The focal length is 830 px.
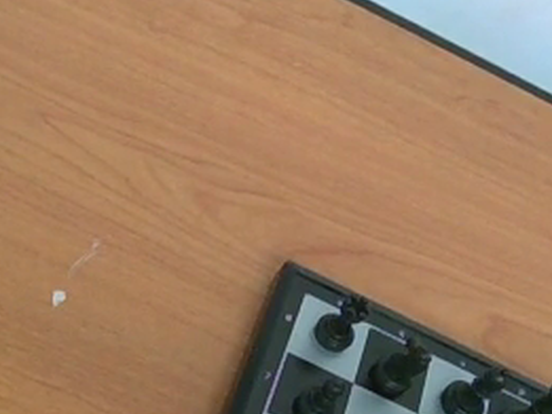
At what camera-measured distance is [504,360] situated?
1.346 feet

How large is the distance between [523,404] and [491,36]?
0.29 m

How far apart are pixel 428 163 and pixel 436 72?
80 mm

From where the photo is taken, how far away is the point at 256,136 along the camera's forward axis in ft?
1.45

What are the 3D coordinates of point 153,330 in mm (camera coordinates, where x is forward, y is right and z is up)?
(349, -53, -53)

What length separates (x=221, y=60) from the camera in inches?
18.38

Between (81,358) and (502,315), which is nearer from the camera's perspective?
(81,358)

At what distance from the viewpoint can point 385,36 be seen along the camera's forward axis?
53.4 centimetres

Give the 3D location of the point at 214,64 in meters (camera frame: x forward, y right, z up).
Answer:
(0.463, -0.034, 0.076)

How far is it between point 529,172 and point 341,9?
15.2cm

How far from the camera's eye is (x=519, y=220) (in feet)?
1.57

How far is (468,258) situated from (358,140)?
8.8cm

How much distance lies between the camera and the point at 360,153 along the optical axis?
46.3 centimetres

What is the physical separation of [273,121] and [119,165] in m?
0.10

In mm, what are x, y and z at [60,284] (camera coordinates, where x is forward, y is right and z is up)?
(346, -92, -33)

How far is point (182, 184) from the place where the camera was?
1.324 feet

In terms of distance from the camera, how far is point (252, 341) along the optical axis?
362mm

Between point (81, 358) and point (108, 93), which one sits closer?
point (81, 358)

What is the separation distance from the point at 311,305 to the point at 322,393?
5.2 cm

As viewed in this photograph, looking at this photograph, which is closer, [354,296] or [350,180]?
[354,296]

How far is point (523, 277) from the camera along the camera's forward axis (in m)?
0.45

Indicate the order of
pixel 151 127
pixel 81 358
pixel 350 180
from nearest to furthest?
1. pixel 81 358
2. pixel 151 127
3. pixel 350 180

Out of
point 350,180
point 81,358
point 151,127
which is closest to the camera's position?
point 81,358
